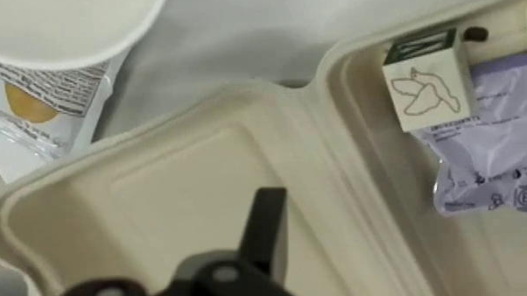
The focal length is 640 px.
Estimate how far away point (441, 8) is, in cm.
27.0
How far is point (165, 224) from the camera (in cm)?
32.6
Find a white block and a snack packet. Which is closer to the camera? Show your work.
White block: at (426, 61), depth ≈ 25.1 cm
Snack packet: at (493, 147), depth ≈ 28.6 cm
Compare the depths: 25.1 < 28.6
Answer: white block
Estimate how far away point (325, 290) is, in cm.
36.2
